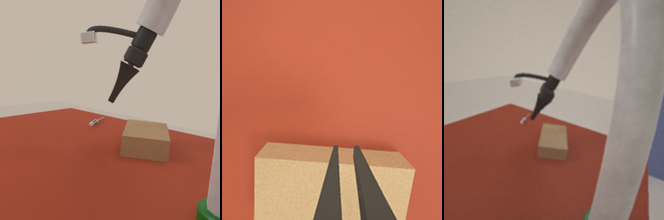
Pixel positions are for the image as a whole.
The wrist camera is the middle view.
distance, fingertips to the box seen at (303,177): 8.5 centimetres
